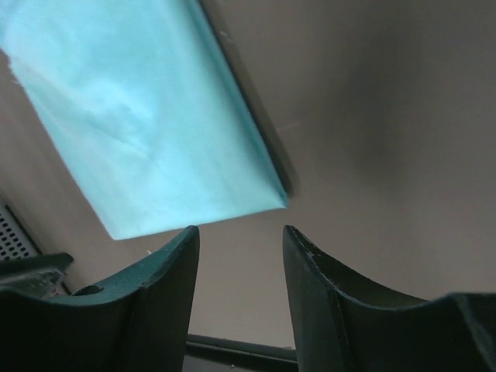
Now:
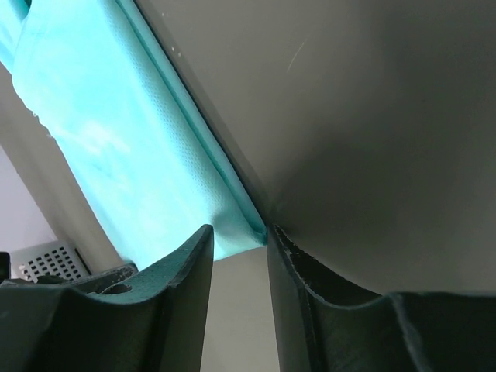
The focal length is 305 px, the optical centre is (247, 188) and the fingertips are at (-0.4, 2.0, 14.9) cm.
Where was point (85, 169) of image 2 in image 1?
[71, 125]
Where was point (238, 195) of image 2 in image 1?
[267, 163]
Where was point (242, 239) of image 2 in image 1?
[259, 200]
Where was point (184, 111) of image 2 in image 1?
[224, 80]
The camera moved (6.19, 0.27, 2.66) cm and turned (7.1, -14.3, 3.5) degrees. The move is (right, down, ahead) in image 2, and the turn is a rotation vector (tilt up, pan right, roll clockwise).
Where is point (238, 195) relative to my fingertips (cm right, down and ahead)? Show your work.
Match in image 1: (267, 163)
Lens distortion: small
With the camera's turn undone = (267, 163) rotated by (-7.1, 14.3, -3.5) degrees = (346, 197)
Parallax in x = 346 - 238 = 108 px
Pixels from centre = 346 - 247 = 99 px
Depth = (focal length × move right - pixels from centre × move ahead) / parallax = (305 × 6.19 - 99 × 2.66) / 108 = (1887.95 - 263.34) / 108 = 1624.61 / 108 = 15.0 cm
Right of the camera = (x - centre x) × depth / focal length = (238 - 247) × 15.0 / 305 = -0.4 cm
Down from the camera = (y - centre y) × depth / focal length = (195 - 188) × 15.0 / 305 = 0.3 cm
From the fingertips = (right, down, depth) - fingertips = (-0.4, 0.3, 15.0) - (-0.4, 2.0, 14.9) = (0.0, -1.7, 0.1) cm
Between the fingers? maybe
